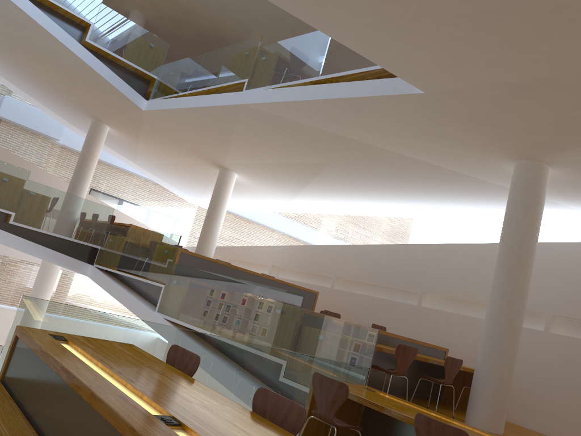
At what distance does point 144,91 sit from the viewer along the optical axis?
407 inches

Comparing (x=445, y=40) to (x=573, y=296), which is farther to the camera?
(x=573, y=296)

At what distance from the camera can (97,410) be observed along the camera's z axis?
75.3 inches

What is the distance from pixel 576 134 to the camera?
17.2 ft

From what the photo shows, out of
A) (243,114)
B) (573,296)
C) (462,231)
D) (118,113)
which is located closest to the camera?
(573,296)

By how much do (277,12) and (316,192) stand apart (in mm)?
3942

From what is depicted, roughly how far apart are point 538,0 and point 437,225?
6192mm

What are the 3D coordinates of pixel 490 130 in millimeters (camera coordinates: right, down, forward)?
(2296, -1006, 5776)

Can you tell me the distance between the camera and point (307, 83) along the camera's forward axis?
693cm

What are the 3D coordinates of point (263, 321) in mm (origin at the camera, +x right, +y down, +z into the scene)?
(-324, 1246, 6056)

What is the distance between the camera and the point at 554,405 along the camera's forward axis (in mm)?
6918

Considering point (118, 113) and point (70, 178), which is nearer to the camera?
point (118, 113)

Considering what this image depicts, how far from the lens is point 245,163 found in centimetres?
1079

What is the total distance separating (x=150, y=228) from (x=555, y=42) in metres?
12.8

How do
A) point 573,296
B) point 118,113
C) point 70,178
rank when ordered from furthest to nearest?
point 70,178
point 118,113
point 573,296

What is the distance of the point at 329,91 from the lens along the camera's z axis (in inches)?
254

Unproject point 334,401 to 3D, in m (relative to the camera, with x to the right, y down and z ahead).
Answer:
(0.33, 1.37, 3.77)

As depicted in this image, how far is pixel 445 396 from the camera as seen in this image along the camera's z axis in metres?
7.55

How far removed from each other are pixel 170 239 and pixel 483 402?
5.01 metres

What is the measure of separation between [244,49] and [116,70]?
10.4 feet

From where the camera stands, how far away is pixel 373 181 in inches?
360

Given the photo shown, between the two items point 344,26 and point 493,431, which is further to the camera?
point 493,431

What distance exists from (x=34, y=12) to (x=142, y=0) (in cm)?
382
